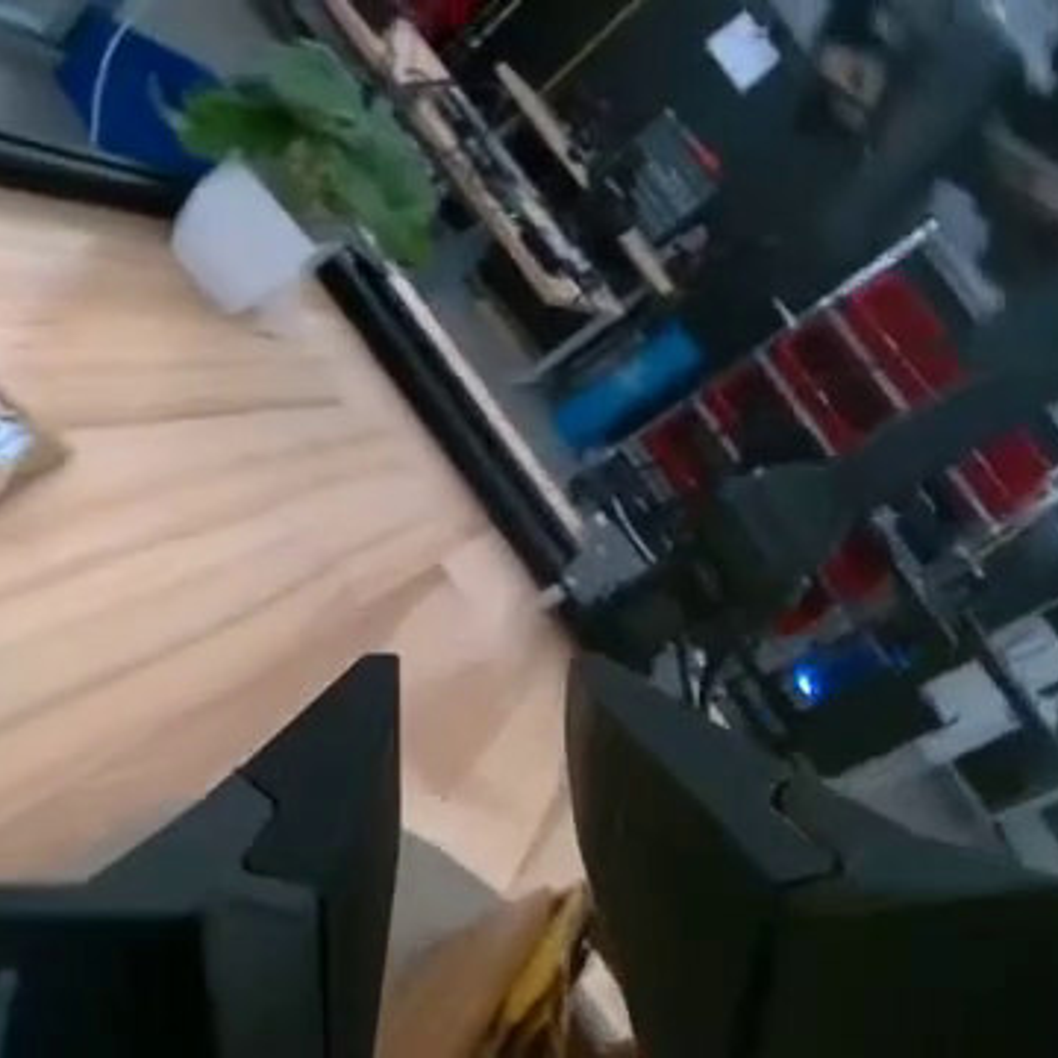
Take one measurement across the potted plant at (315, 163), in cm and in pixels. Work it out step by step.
Real span ≈ 12.0 cm
Edges: (190, 200), (410, 136)
Span in the image = √((410 − 190)² + (200 − 136)²) = 229 px
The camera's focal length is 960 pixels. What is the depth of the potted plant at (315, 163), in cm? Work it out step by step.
Depth = focal length × real span / span in the image = 960 × 12.0 / 229 = 50.3 cm
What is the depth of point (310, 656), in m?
0.405
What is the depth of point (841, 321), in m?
3.982
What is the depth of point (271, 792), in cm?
7.2
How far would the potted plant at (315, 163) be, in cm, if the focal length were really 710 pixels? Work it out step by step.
Depth = focal length × real span / span in the image = 710 × 12.0 / 229 = 37.2 cm
